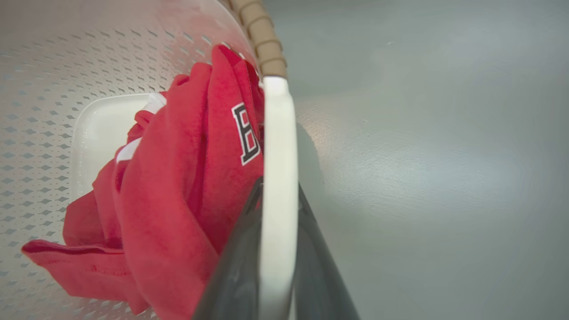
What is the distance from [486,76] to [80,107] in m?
0.413

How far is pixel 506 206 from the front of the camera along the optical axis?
177mm

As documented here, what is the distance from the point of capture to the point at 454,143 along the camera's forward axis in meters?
0.197

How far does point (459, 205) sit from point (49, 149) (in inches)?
15.68

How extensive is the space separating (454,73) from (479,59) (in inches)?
1.02

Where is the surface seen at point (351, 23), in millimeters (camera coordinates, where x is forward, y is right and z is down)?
(234, 73, -166)

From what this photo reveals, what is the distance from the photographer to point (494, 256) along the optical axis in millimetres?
174

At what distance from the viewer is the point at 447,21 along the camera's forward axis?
208 millimetres

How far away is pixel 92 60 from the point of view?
0.653 feet

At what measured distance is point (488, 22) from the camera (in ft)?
0.650

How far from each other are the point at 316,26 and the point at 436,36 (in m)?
0.122

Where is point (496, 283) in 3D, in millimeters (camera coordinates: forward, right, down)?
(171, 175, 89)

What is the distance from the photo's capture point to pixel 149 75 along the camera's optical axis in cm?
21.6

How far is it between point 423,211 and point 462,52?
0.520 feet

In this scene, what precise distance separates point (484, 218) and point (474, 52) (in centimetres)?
15.5

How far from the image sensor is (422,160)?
7.78 inches

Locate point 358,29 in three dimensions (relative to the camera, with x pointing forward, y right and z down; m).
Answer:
(0.232, 0.080, -0.159)

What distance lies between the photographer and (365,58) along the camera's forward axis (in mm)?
226
